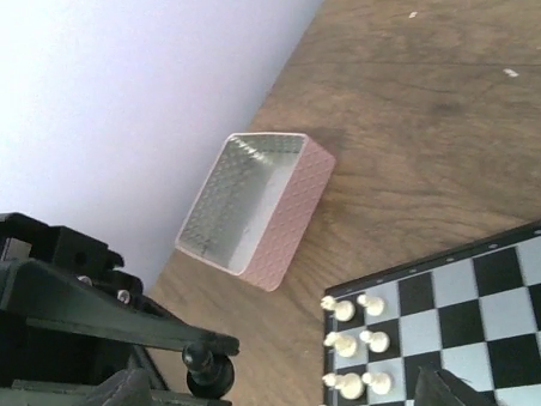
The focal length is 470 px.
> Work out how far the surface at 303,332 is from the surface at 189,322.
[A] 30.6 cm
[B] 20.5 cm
B
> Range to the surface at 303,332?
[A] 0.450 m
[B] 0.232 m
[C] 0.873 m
A
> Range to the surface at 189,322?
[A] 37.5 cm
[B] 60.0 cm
B
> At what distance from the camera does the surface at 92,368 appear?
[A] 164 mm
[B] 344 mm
A
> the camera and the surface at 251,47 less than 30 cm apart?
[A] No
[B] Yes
A
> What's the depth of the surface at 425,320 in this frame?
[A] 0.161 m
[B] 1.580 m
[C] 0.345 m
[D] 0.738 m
C
